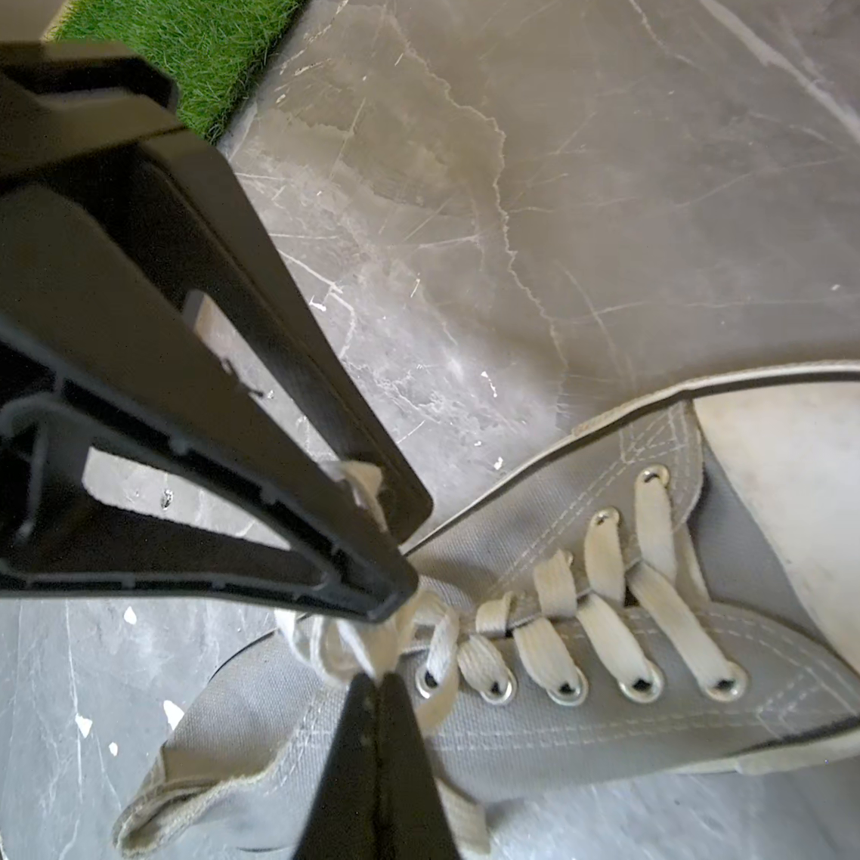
Input: Please report the left/right offset of the grey canvas sneaker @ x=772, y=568 from the gripper. In mm, please. Answer in JSON. Positive means right.
Output: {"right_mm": 90}
Input: How far ahead of the fingertips, along the gripper's axis, is the grey canvas sneaker? In mm, please. Answer in JSON.
Output: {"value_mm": 26}
